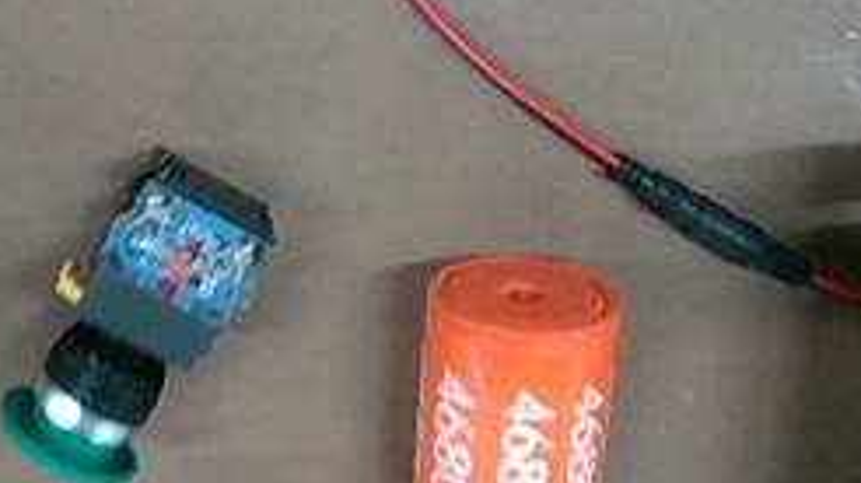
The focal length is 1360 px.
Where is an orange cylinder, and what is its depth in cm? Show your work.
Position in the image: (519, 330)
Opposite edges: (418, 429), (602, 448)
Apparent size = sqrt((602 - 418)**2 + (448 - 429)**2) = 185 px
Physical size ~ 4.4 cm
Depth = focal length * physical size / apparent size = 1360 * 4.4 / 185 = 32.3 cm
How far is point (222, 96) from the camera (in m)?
0.330
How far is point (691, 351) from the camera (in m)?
0.359
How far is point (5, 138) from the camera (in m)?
0.332
